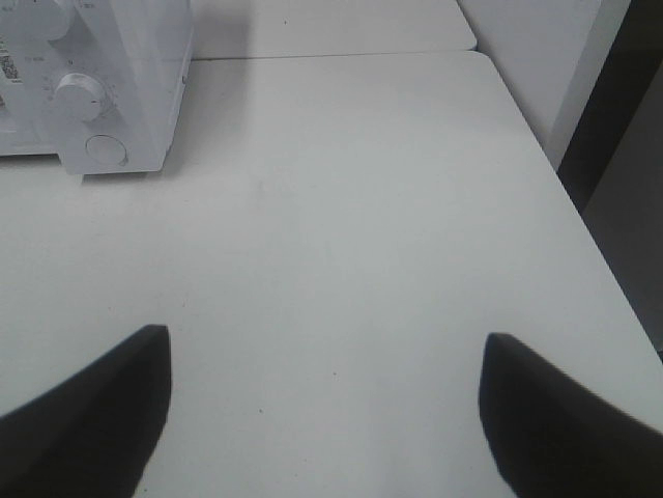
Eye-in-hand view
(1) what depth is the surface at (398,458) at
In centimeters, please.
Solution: About 34.8 cm
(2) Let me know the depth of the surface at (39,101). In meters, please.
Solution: About 0.456 m
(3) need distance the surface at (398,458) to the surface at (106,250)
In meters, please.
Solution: About 0.311 m
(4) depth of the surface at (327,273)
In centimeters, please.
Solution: About 45.6 cm
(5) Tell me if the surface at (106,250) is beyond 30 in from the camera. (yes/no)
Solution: No
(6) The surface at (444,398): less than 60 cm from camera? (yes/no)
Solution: Yes
